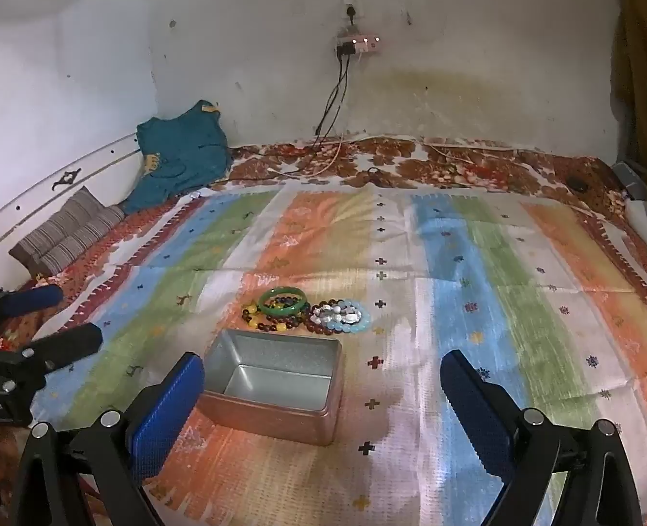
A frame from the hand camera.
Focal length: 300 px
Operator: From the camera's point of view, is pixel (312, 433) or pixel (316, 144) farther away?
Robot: Pixel (316, 144)
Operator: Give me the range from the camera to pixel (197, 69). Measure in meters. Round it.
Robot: Approx. 1.04 m
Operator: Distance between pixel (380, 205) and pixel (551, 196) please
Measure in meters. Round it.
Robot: Approx. 0.59 m
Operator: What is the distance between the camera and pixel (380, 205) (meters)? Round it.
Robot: Approx. 0.71 m
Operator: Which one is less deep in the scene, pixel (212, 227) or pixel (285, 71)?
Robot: Pixel (212, 227)
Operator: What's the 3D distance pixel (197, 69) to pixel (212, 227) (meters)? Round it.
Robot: Approx. 0.90 m
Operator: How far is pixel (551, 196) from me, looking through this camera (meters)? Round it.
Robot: Approx. 0.73 m
